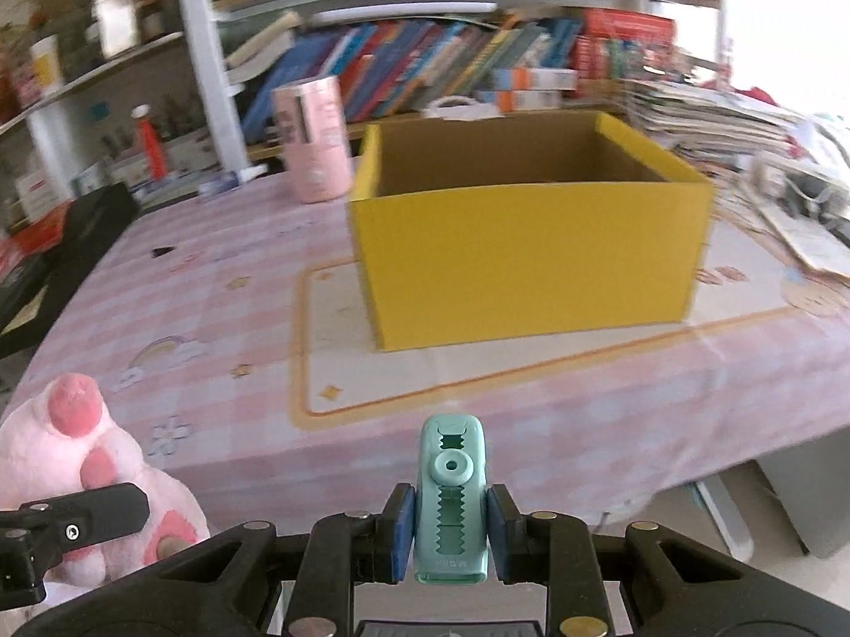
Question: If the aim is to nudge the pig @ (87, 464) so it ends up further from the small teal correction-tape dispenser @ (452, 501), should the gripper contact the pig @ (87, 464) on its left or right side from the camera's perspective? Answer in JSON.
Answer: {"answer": "right"}

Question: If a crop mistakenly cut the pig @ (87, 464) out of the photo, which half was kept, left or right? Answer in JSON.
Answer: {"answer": "right"}

